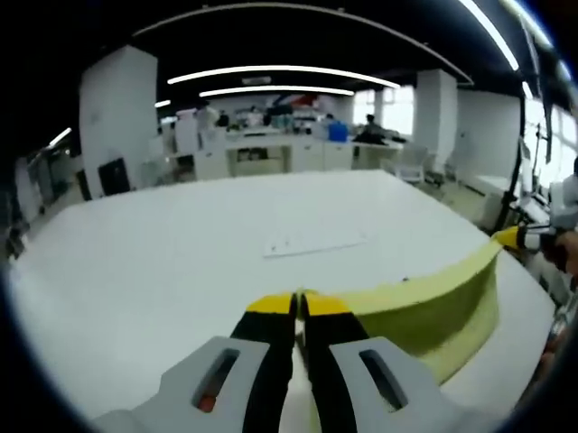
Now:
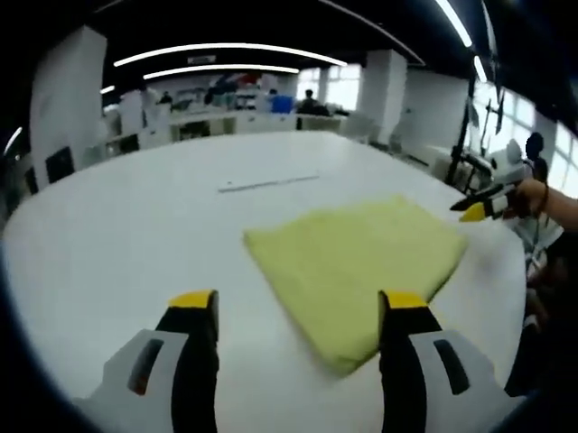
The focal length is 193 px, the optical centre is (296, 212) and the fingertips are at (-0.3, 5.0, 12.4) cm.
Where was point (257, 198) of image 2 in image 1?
[303, 265]
